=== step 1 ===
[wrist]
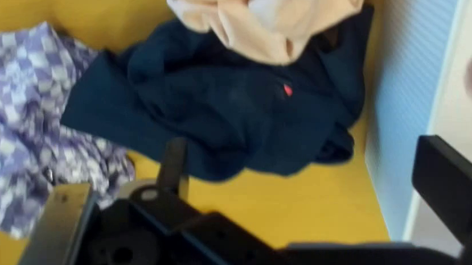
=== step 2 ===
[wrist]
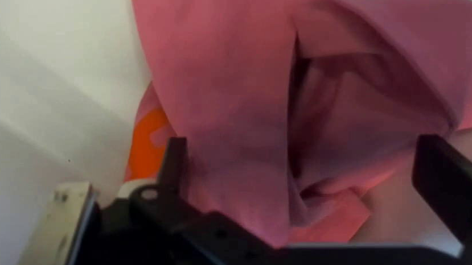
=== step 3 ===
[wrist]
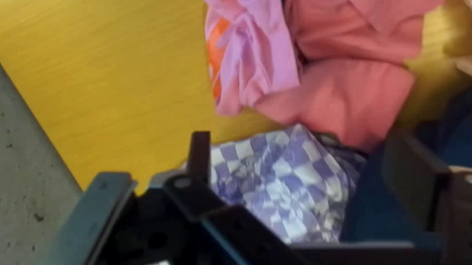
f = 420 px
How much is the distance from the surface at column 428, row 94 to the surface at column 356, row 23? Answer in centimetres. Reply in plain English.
Approximately 8.8 centimetres.
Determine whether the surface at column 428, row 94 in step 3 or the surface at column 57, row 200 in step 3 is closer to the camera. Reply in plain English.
the surface at column 428, row 94 in step 3
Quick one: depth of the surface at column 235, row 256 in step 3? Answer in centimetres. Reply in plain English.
The camera is 8.3 centimetres from the surface at column 235, row 256 in step 3.
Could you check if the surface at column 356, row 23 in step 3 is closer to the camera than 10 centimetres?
No.
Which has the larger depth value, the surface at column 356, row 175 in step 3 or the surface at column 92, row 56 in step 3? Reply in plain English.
The farther one is the surface at column 92, row 56 in step 3.
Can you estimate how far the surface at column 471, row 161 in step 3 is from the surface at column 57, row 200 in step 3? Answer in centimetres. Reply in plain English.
The distance is about 37.1 centimetres.
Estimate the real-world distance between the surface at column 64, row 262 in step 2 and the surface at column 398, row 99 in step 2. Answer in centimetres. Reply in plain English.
approx 13.9 centimetres
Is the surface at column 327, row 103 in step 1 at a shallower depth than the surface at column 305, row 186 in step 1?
Yes.
